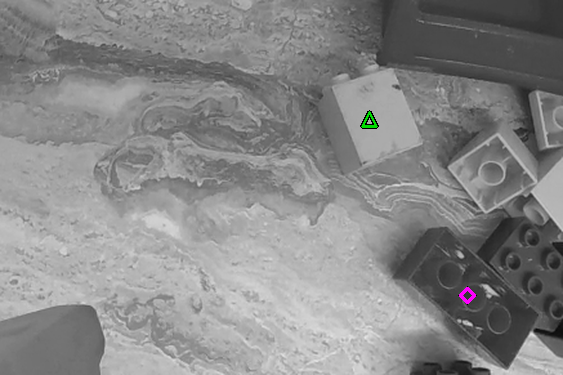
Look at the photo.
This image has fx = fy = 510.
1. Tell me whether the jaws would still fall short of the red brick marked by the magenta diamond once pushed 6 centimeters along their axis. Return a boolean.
True
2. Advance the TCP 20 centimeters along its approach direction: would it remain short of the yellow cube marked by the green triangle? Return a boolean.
False
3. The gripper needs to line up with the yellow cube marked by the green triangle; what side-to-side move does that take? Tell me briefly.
I'd say 0.8 centimeters right.
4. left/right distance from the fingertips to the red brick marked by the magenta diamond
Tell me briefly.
5.5 centimeters right, roughly.
